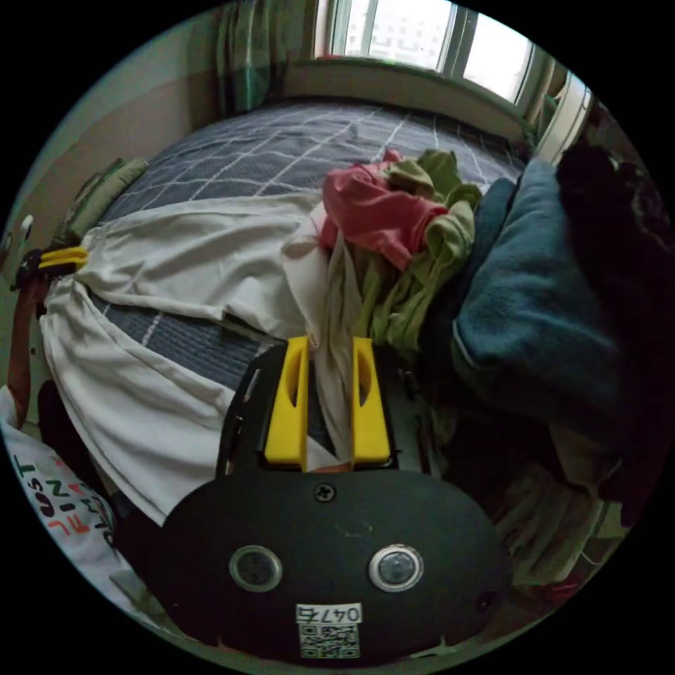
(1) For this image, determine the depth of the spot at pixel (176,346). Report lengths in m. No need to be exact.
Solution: 0.20 m
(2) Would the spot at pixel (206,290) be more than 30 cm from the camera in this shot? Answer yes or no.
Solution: No
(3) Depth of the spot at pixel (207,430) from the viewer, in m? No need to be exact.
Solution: 0.18 m
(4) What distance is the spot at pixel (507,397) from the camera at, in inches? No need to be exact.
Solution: 2 in
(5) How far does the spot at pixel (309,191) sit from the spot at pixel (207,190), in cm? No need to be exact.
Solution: 24 cm
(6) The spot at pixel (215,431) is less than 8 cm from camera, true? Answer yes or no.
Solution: No
